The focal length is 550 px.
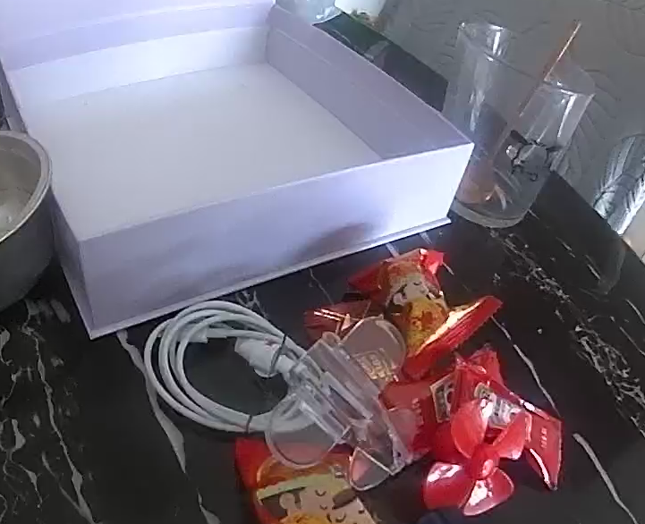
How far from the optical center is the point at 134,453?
0.647 feet

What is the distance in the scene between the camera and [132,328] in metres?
0.239

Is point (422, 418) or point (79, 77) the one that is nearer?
point (422, 418)

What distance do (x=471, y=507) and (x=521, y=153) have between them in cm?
19.3

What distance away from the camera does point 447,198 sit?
0.325 metres

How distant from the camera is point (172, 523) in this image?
181 millimetres

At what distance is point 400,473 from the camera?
0.711ft

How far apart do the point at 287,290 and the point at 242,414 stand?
0.080m

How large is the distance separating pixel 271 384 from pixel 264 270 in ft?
0.202

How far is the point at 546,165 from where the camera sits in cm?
30.7

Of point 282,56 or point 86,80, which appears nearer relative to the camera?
point 86,80

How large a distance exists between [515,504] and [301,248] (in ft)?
0.523

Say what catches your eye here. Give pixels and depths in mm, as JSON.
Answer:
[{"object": "white box", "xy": [234, 159], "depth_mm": 341}, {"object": "black marble table", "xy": [46, 481], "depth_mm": 179}]

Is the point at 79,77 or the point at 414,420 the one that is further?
the point at 79,77

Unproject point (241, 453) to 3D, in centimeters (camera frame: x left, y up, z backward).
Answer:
(3.0, -7.4, -20.1)

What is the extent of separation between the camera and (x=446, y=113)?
324 millimetres

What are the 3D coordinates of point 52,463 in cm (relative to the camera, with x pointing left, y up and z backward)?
(10.4, -7.9, -18.5)

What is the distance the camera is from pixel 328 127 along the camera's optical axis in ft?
1.274
